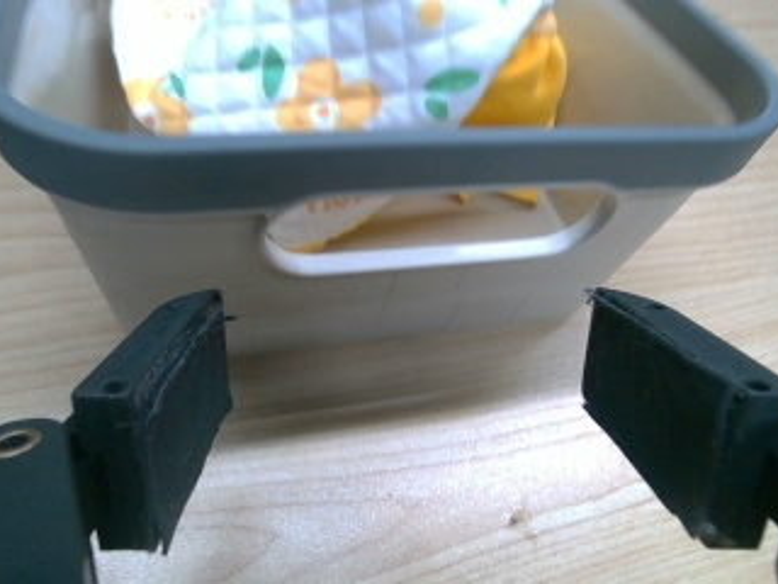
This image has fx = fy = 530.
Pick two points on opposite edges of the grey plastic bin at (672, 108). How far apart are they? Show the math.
Real size ≈ 15.6 cm
Edges: (25, 175), (728, 175)
Size in pixels = 728 − 25 = 703 px
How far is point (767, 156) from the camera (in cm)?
28.3
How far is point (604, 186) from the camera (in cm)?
12.0
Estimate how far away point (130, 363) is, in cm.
7.3
